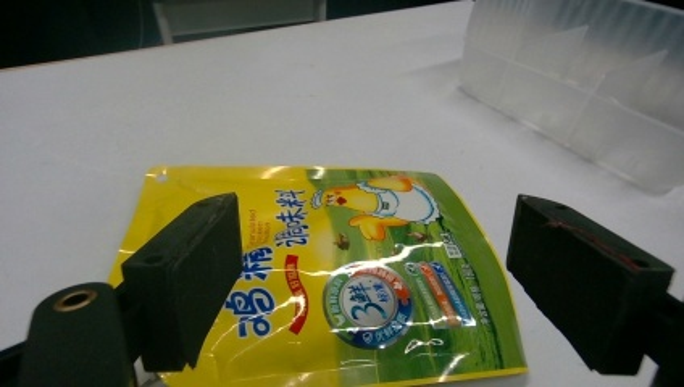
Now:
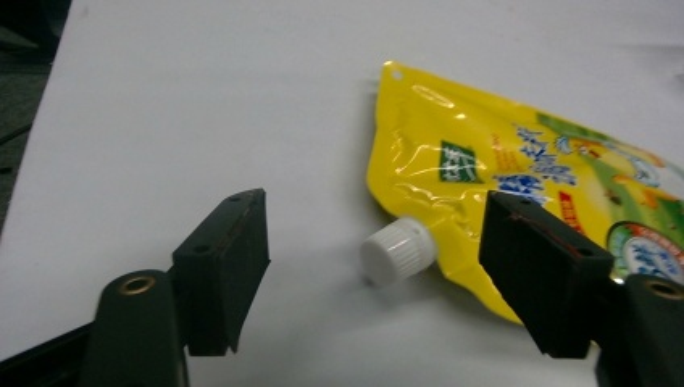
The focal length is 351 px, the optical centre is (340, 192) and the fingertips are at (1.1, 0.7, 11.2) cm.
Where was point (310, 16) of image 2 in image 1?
[97, 135]
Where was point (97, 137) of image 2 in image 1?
out of view
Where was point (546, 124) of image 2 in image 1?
[312, 180]
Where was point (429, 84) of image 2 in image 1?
[194, 178]
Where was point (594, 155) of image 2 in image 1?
[340, 202]
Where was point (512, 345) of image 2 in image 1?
out of view
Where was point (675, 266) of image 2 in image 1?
[387, 294]
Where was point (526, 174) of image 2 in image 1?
[263, 247]
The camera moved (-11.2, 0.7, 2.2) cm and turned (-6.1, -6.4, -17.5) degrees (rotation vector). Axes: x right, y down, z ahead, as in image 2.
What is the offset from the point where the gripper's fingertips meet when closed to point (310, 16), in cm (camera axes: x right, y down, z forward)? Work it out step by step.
In image 1: (97, 135)
Lens distortion: small
With the camera's turn undone = (97, 135) rotated by (6.1, 6.4, 17.5) degrees = (176, 38)
Parallax in x = 176 - 310 = -134 px
Pixels from centre = 176 - 340 = -164 px
Depth = (focal length * move right - pixels from centre * move ahead) / parallax = (351 * (-11.2) - (-164) * 2.2) / (-134) = (-3931.2 - (-360.8)) / (-134) = -3570.4 / (-134) = 26.6 cm
Right of the camera ≈ -2.3 cm
Down from the camera ≈ -13.5 cm
Offset = (right, down, depth) - fingertips = (-2.3, -13.5, 26.6) - (1.1, 0.7, 11.2) = (-3.4, -14.2, 15.4) cm
Between the fingers? no
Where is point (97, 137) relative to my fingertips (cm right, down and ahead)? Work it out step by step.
In image 1: out of view, so can't triangulate
Estimated depth ≈ 15.9 cm
Right of the camera = (x - centre x) * depth / focal length = (97 - 340) * 15.9 / 351 = -11.0 cm
Down from the camera = (y - centre y) * depth / focal length = (137 - 192) * 15.9 / 351 = -2.5 cm
Offset = (right, down, depth) - fingertips = (-11.0, -2.5, 15.9) - (1.1, 0.7, 11.2) = (-12.1, -3.2, 4.7) cm
Between the fingers? no
